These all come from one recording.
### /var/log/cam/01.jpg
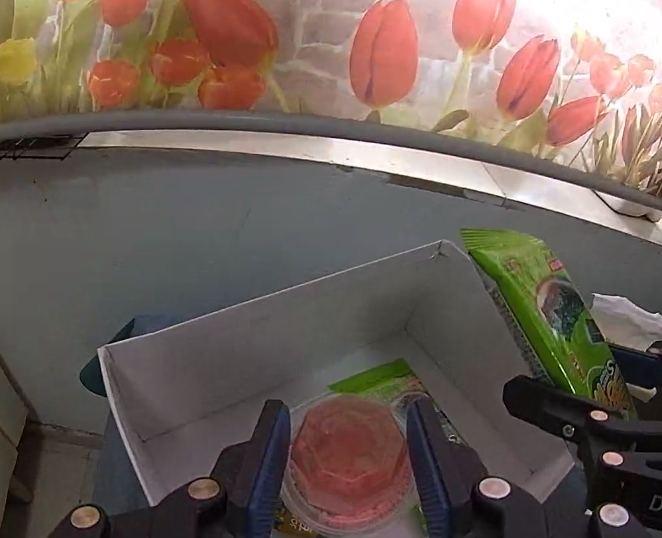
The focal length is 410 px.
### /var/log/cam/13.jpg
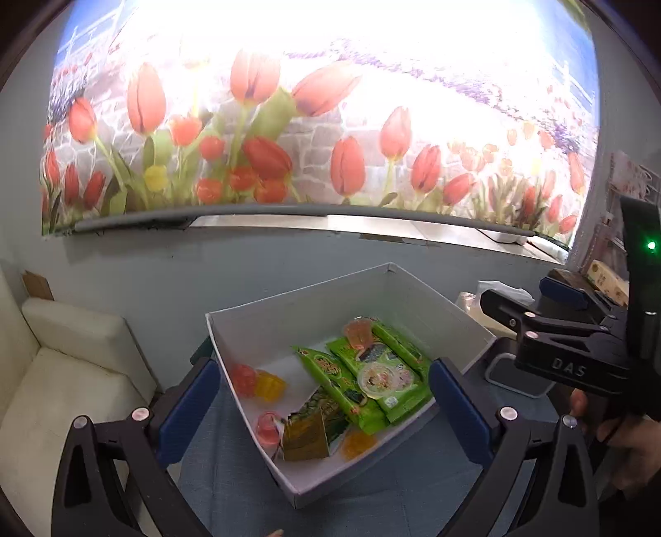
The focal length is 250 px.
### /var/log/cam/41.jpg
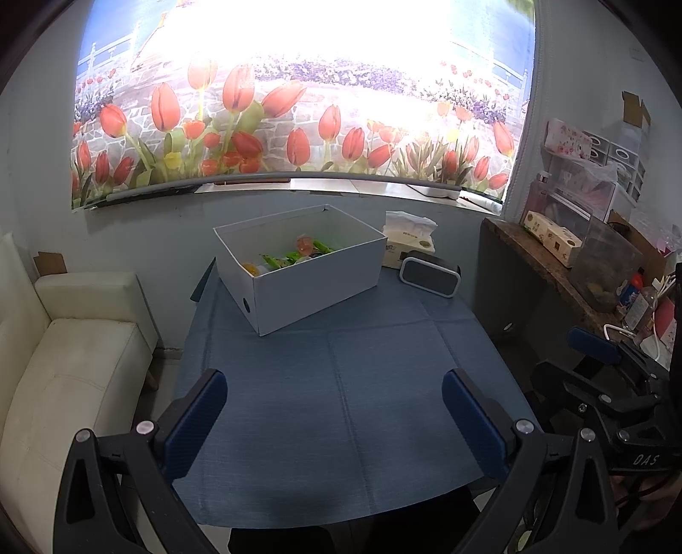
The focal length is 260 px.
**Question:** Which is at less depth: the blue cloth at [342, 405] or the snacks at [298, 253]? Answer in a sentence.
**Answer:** Weighing the blue cloth at [342, 405] against the snacks at [298, 253] for camera distance, the nearer is the blue cloth.

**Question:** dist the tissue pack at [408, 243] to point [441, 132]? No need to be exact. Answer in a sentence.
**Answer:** Measured in 3D, the distance from the tissue pack at [408, 243] to point [441, 132] is 38 cm.

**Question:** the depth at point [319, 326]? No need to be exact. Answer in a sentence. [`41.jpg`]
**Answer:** Along the camera's viewing axis, point [319, 326] is 46 cm out.

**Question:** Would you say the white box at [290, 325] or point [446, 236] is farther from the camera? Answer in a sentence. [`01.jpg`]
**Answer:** Measured from the camera, the farther of the white box at [290, 325] and point [446, 236] is point [446, 236].

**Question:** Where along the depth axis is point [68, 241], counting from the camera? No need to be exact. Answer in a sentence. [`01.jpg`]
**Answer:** The estimated depth of point [68, 241] from the camera is 43 cm.

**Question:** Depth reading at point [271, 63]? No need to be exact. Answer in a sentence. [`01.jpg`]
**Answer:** Point [271, 63] is at a depth of 31 cm.

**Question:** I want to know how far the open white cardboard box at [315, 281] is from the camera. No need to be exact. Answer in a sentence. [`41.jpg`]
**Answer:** The distance from the camera to the open white cardboard box at [315, 281] is 44 cm.

